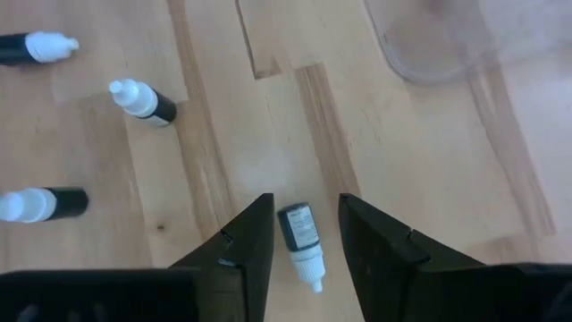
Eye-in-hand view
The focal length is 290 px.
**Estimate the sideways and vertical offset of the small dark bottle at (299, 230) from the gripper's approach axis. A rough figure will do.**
2 mm left, then 34 mm down.

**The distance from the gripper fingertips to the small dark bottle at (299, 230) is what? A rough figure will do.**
Roughly 50 mm.

